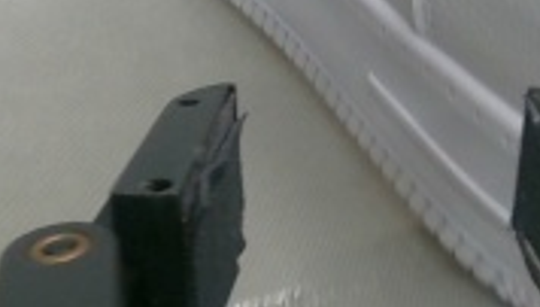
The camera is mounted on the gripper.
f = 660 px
distance camera the spot at column 174, row 159
In mm, please. Roughly is fine. Spell it out.

eighty-eight millimetres

Calculate the distance from the spot at column 162, row 253 to the spot at column 144, row 226. In mm, please. Roughly is fine. Spell it out.

four millimetres

i need the depth for the spot at column 162, row 253
In mm, please. Roughly is fine. Spell it out.

eighty-three millimetres

